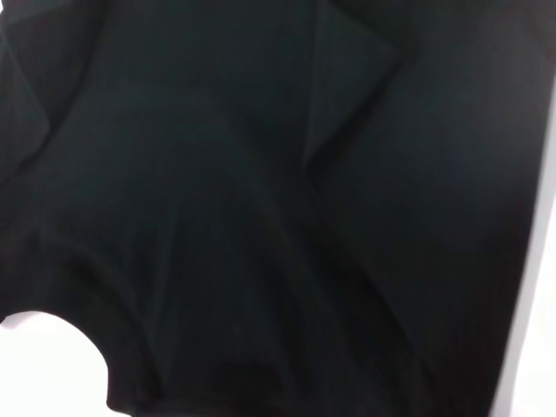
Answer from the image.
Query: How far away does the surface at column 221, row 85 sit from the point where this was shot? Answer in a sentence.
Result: From where the picture was taken, the surface at column 221, row 85 is about 29.7 cm away.
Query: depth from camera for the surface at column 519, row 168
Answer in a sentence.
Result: The estimated depth of the surface at column 519, row 168 from the camera is 20.5 cm.
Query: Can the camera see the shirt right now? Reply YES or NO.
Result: YES
